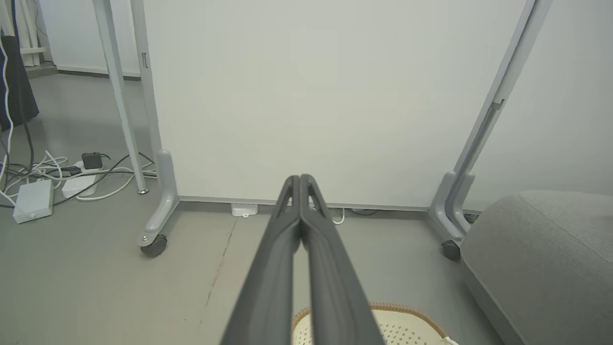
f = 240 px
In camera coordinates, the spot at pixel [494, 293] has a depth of 0.527 m.
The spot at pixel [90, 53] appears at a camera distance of 2.538 m.
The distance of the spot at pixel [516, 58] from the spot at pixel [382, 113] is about 0.422 m.
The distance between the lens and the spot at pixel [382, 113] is 0.717 m.
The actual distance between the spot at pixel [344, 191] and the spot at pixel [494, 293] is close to 0.487 m.
